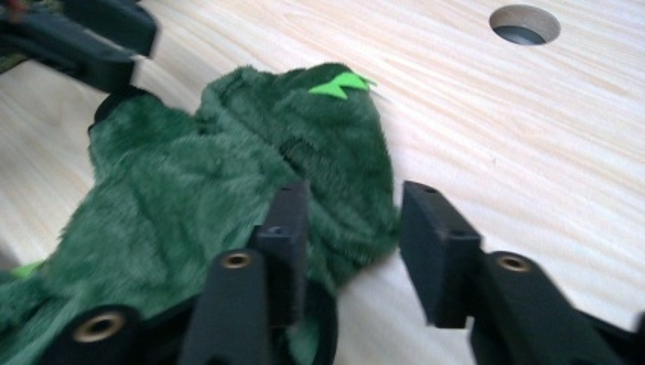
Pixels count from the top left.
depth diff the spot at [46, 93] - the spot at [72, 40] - 11.4 centimetres
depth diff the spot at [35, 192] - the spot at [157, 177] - 5.6 centimetres
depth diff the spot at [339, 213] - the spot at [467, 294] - 8.8 centimetres
